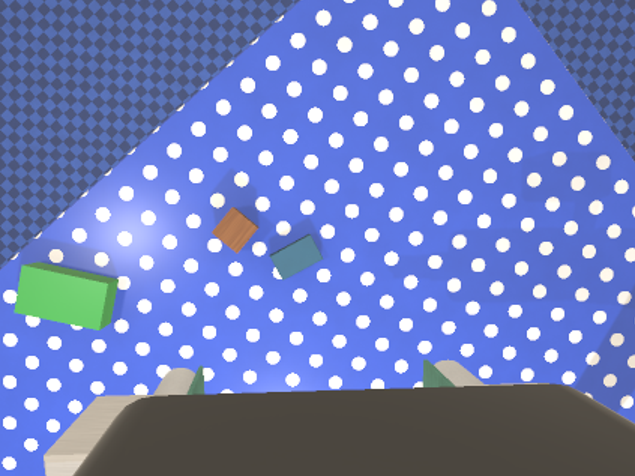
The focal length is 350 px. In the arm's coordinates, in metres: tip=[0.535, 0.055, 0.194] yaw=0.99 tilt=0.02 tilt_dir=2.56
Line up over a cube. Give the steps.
Cube: at (234, 230)
Going straight down, the gripper lands at: (284, 272)
Offset right in the image ≈ -0.050 m
Offset up in the image ≈ 0.047 m
Image right, in the arm's axes = (cos(yaw), sin(yaw)) = (cos(0.99), sin(0.99)) = (0.549, 0.836)
Image up, in the arm's axes = (-sin(yaw), cos(yaw)) = (-0.836, 0.549)
Move = offset right × image right + offset up × image up = -0.050 × (0.549, 0.836) + 0.047 × (-0.836, 0.549) = (-0.067, -0.016) m
New position = tip + move = (0.535, 0.055) + (-0.067, -0.016) = (0.468, 0.039) m
Distance to move = √((-0.067)² + (-0.016)²) = 0.069 m
Lined up already (within 0.02 m)? 0.069 ≥ 0.02, so no
